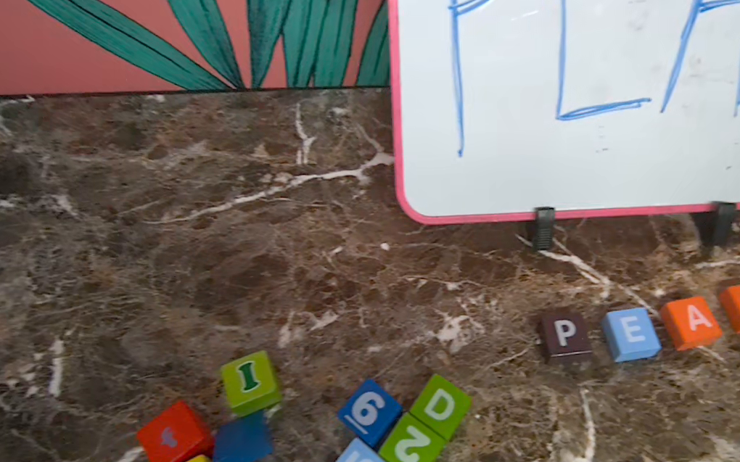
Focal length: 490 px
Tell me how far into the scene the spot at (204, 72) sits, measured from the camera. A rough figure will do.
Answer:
about 521 mm
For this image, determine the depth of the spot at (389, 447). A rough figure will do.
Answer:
about 282 mm
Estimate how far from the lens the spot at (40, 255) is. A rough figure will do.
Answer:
about 404 mm
